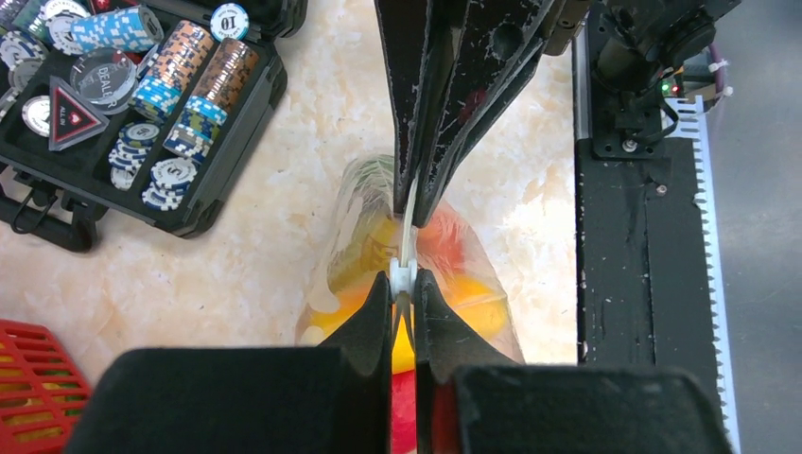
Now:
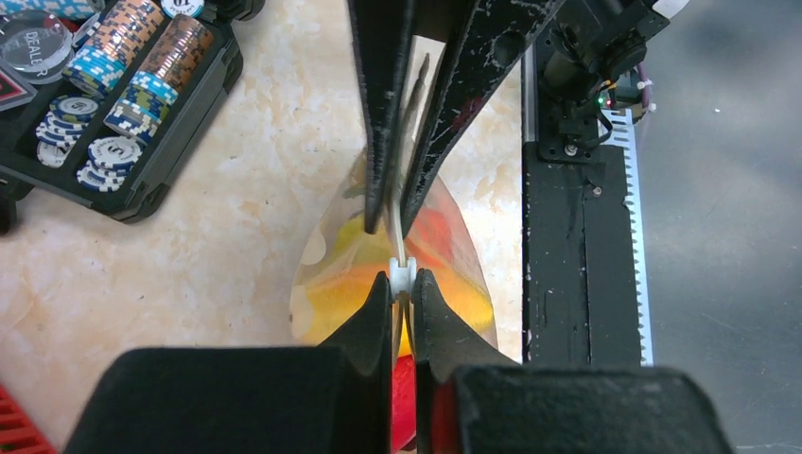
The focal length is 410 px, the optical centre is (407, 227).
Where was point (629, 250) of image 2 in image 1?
[701, 253]
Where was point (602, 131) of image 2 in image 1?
[667, 123]
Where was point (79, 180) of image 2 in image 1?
[144, 200]
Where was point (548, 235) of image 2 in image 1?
[605, 239]
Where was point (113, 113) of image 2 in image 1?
[170, 137]
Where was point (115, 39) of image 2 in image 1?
[171, 67]
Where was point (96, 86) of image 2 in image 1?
[156, 113]
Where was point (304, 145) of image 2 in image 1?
[347, 155]
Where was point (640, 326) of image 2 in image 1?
[716, 340]
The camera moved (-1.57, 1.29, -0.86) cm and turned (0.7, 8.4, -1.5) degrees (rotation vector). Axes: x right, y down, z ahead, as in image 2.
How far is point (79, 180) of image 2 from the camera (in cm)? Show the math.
Same point in image 1: (144, 200)
Lens distortion: small
Corrected for the turn = (144, 200) rotated by (-0.7, -8.4, 1.5) degrees = (51, 194)
Shift in x = 51 - 79 = -28 px
Pixels from centre = 51 - 407 = -356 px
Depth = (focal length × move right - pixels from centre × move ahead) / shift = (410 × (-1.57) - (-356) × (-0.86)) / (-28) = (-643.7 - 306.16) / (-28) = -949.86 / (-28) = 33.9 cm
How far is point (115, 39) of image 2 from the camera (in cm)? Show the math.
Same point in image 1: (171, 67)
Lens distortion: small
Corrected for the turn = (171, 67) rotated by (-0.7, -8.4, 1.5) degrees = (89, 49)
Shift in x = 89 - 115 = -26 px
Pixels from centre = 89 - 407 = -318 px
Depth = (focal length × move right - pixels from centre × move ahead) / shift = (410 × (-1.57) - (-318) × (-0.86)) / (-26) = (-643.7 - 273.48) / (-26) = -917.18 / (-26) = 35.3 cm
